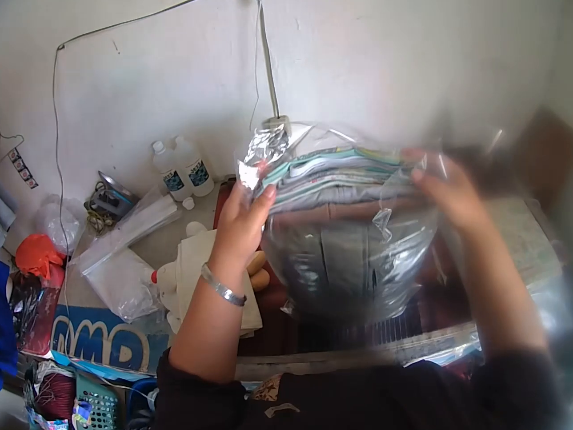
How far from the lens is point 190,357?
290 mm

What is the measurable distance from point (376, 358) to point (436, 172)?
16.03 inches

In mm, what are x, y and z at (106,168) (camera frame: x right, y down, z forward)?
(-699, -179, 874)

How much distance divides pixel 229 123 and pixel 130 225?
0.496 metres

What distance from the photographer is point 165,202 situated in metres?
0.916

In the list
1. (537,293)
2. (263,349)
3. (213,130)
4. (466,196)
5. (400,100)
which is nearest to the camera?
(466,196)

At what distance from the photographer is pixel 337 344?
0.534 meters

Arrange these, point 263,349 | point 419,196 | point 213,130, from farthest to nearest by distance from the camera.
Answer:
point 213,130 → point 263,349 → point 419,196

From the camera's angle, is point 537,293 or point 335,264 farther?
point 537,293

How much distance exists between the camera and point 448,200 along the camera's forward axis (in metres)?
0.275

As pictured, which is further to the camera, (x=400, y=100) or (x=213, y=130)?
(x=213, y=130)

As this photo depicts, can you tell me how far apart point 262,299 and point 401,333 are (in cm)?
33.4

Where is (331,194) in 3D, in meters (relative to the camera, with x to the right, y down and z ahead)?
(0.058, -0.026, 0.352)

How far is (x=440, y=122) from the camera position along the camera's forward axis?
0.743 metres

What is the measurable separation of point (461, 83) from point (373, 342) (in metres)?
0.808

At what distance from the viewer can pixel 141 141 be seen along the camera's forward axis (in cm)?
79.7

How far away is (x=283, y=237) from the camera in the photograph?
12.70 inches

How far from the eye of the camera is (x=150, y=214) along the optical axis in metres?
0.879

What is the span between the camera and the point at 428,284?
0.565 meters

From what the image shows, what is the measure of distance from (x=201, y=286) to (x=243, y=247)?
77mm

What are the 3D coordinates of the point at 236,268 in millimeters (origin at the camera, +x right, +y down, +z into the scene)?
(-61, 63, 319)

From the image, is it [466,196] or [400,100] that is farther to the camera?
[400,100]

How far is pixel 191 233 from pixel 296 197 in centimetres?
47.3
